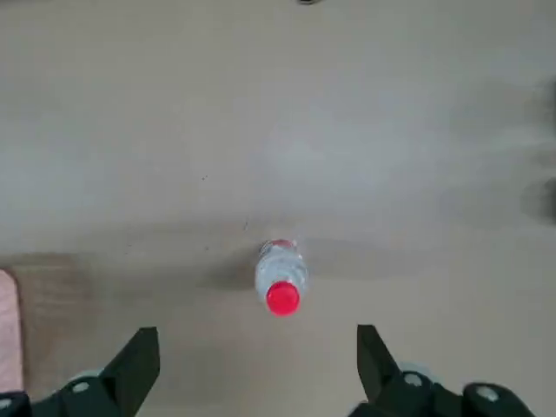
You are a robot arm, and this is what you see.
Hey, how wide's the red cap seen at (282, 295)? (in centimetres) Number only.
3.1
